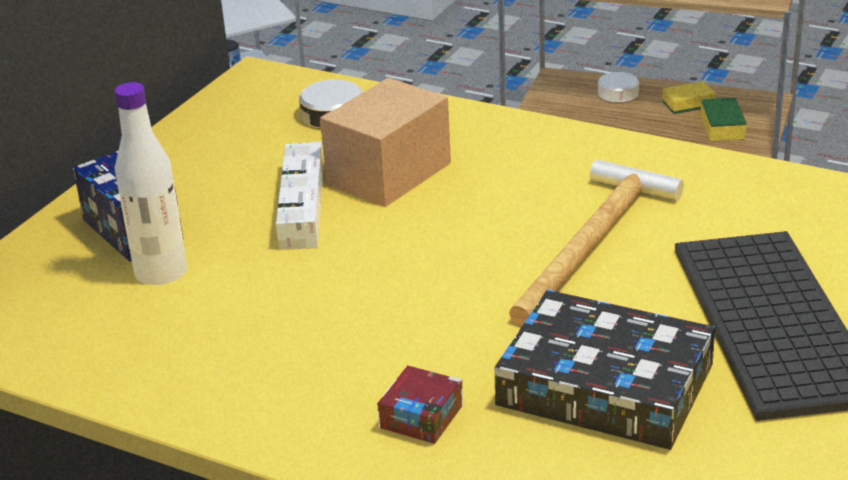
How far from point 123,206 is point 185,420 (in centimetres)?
28.4

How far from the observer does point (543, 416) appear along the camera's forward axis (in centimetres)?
143.8

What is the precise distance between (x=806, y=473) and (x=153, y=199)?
2.417ft

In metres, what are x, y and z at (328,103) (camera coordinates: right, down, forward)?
(-0.125, -0.178, 1.940)

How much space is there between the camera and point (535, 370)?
4.672ft

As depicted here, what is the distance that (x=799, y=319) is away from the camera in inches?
60.05

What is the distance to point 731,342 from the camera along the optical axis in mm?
1503

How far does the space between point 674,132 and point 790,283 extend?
4.688 ft

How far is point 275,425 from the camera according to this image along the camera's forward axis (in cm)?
145.0

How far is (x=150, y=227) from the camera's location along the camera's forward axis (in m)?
1.625

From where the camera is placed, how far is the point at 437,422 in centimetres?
140.8

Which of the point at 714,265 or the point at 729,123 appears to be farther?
the point at 729,123

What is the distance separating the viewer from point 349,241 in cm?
172.3

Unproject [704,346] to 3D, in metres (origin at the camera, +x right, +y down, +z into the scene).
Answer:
(0.273, 0.104, 1.443)

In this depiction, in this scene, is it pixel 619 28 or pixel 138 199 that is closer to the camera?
pixel 138 199

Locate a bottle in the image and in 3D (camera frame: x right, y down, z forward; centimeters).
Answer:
(147, 194), at (-29.9, -4.9, 160.2)

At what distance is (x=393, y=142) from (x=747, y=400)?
0.542 metres
